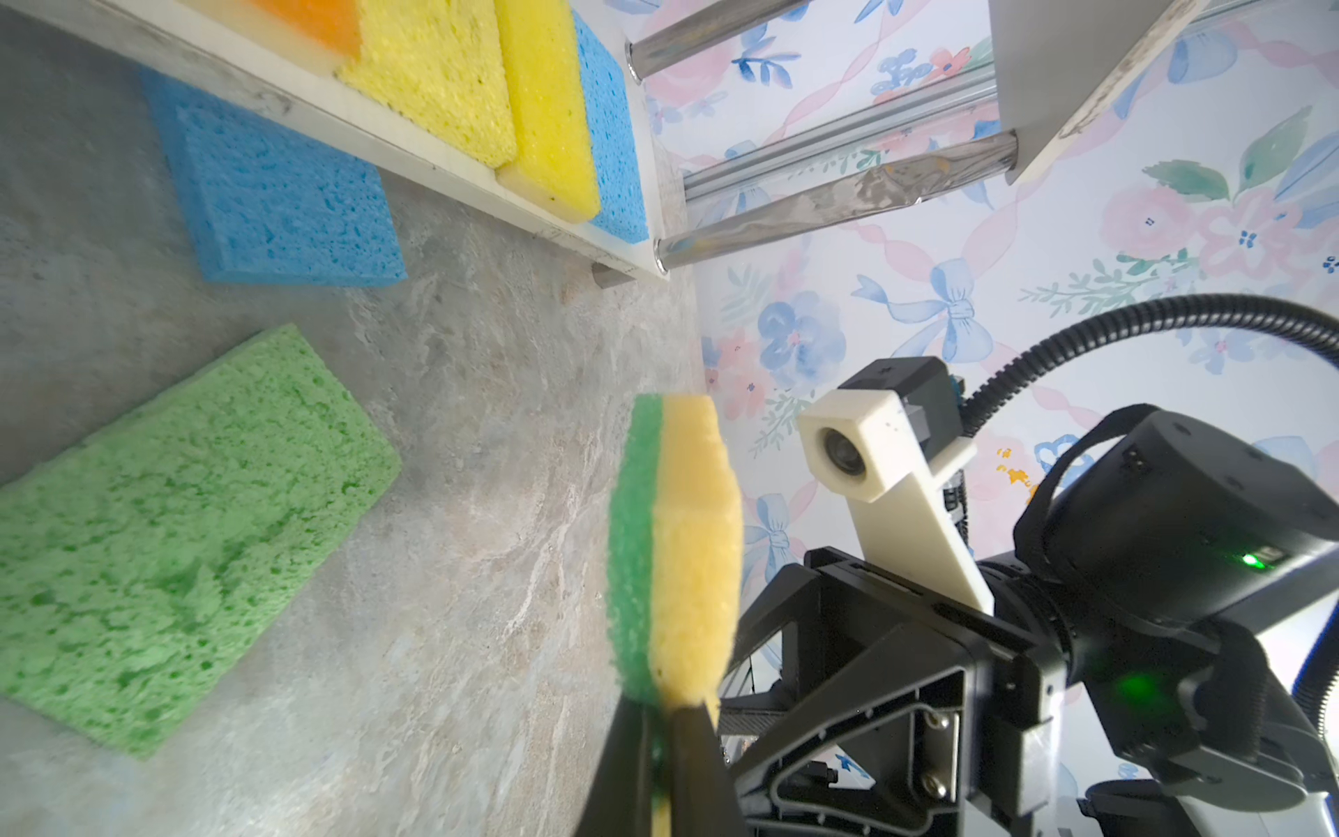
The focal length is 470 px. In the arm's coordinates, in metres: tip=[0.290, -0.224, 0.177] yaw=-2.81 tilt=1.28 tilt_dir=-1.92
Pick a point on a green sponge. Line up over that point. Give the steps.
Green sponge: pixel (164, 536)
Spot straight below the gripper: (239, 675)
Gap right in the picture ≈ -0.029 m
Gap up in the picture ≈ 0.038 m
Picture right, in the arm's axes = (cos(yaw), sin(yaw)) = (cos(-2.81), sin(-2.81)) = (-0.946, -0.326)
Picture up, in the arm's axes = (-sin(yaw), cos(yaw)) = (0.326, -0.946)
Move = gap right × picture right + gap up × picture up = -0.029 × (-0.946, -0.326) + 0.038 × (0.326, -0.946) = (0.040, -0.026) m
Target = tip + move = (0.290, -0.224) + (0.040, -0.026) = (0.330, -0.250) m
Distance to move = √(0.040² + (-0.026)²) = 0.048 m
Lined up before the move (within 0.02 m)? 0.048 ≥ 0.02, so no
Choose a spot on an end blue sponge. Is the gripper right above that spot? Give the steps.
End blue sponge: pixel (286, 210)
Spot straight below the gripper: (239, 675)
Gap right in the picture ≈ -0.027 m, after correcting for the viewing angle (in raw pixels, the point is right of the landing spot)
Gap up in the picture ≈ 0.157 m
Picture right, in the arm's axes = (cos(yaw), sin(yaw)) = (cos(-2.81), sin(-2.81)) = (-0.946, -0.326)
Picture up, in the arm's axes = (-sin(yaw), cos(yaw)) = (0.326, -0.946)
Move = gap right × picture right + gap up × picture up = -0.027 × (-0.946, -0.326) + 0.157 × (0.326, -0.946) = (0.077, -0.140) m
Target = tip + move = (0.290, -0.224) + (0.077, -0.140) = (0.367, -0.364) m
Distance to move = √(0.077² + (-0.140)²) = 0.160 m
Lined up (within 0.02 m)? 0.160 ≥ 0.02, so no
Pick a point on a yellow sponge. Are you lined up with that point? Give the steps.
Yellow sponge: pixel (429, 62)
Spot straight below the gripper: (239, 675)
Gap right in the picture ≈ -0.026 m, after correcting for the viewing angle (in raw pixels, the point is right of the landing spot)
Gap up in the picture ≈ 0.198 m
Picture right, in the arm's axes = (cos(yaw), sin(yaw)) = (cos(-2.81), sin(-2.81)) = (-0.946, -0.326)
Picture up, in the arm's axes = (-sin(yaw), cos(yaw)) = (0.326, -0.946)
Move = gap right × picture right + gap up × picture up = -0.026 × (-0.946, -0.326) + 0.198 × (0.326, -0.946) = (0.089, -0.179) m
Target = tip + move = (0.290, -0.224) + (0.089, -0.179) = (0.379, -0.403) m
Distance to move = √(0.089² + (-0.179)²) = 0.200 m
Lined up (within 0.02 m)? 0.200 ≥ 0.02, so no
